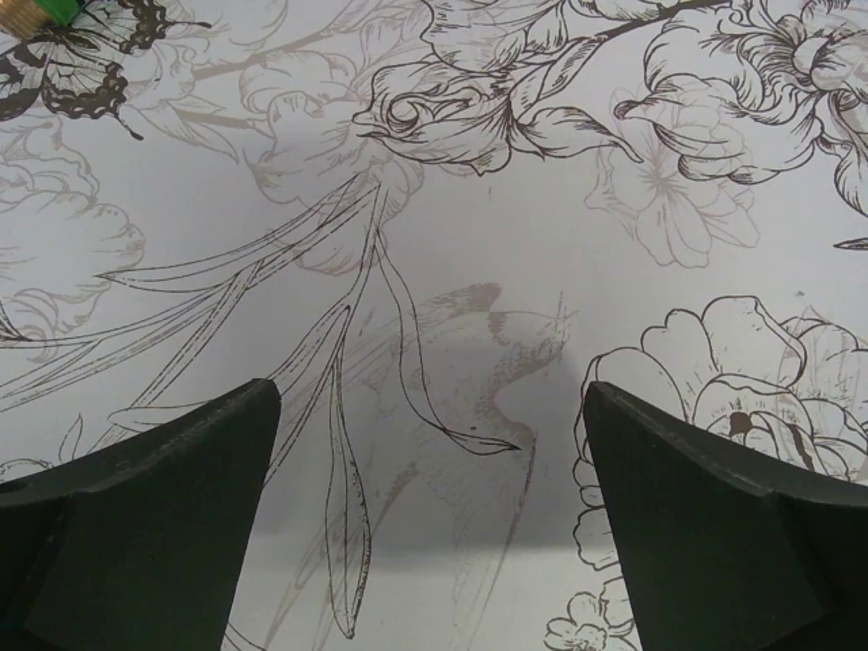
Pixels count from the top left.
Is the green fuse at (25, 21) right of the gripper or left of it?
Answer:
left
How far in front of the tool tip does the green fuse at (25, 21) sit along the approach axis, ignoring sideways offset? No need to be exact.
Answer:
10 cm
